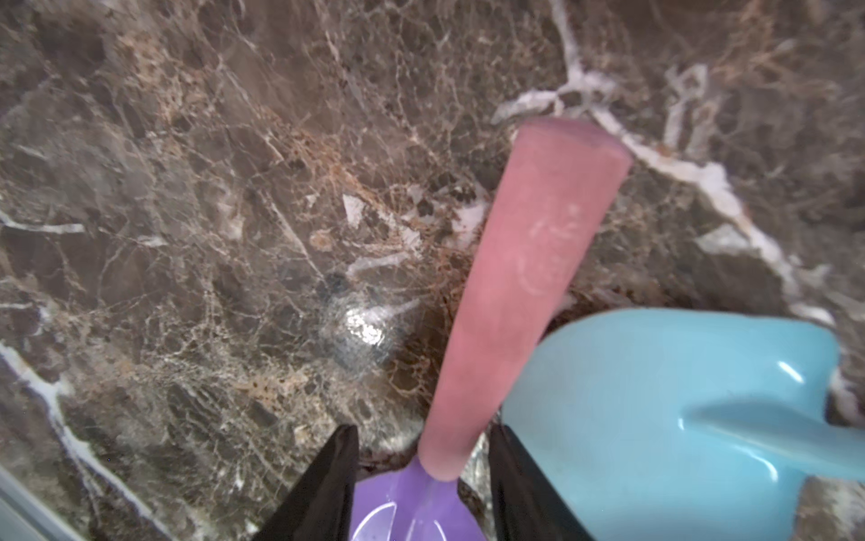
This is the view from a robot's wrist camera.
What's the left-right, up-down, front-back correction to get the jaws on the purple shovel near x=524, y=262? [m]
0.023 metres to the right, then 0.058 metres up, then 0.000 metres back
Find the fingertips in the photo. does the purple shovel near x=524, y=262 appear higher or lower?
higher
